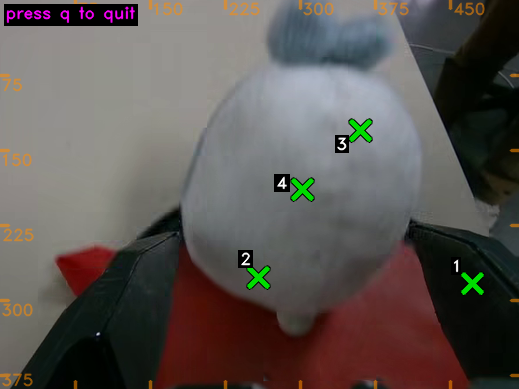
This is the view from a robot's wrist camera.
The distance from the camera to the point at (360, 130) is 86mm.
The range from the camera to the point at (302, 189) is 85mm.
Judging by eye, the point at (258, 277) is 96mm from the camera.
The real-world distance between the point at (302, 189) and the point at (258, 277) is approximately 28mm.
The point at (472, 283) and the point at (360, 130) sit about 43mm from each other.
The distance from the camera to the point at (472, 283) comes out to 74mm.
